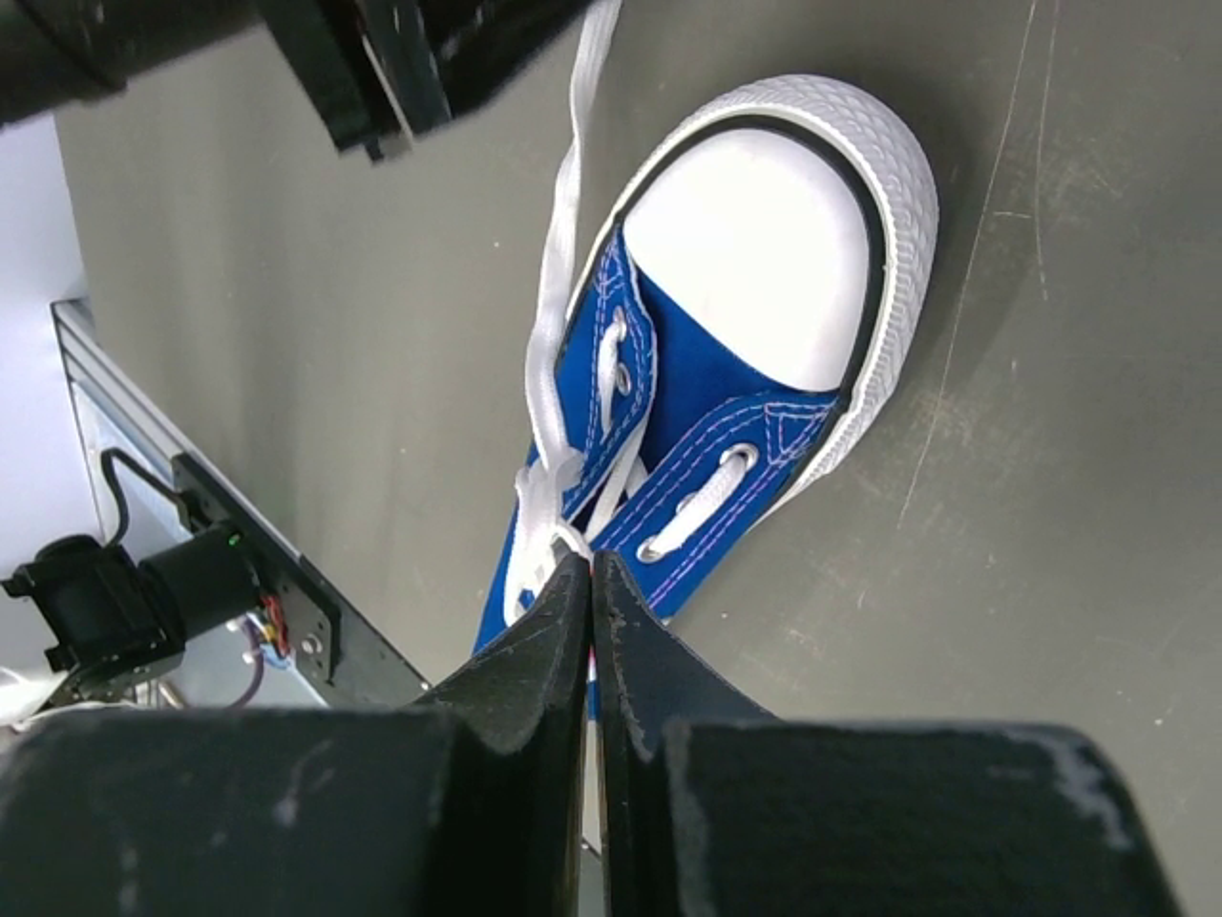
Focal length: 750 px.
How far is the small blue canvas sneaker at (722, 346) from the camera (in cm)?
19.6
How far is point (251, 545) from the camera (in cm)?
50.8
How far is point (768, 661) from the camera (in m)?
0.263
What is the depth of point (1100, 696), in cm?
19.4
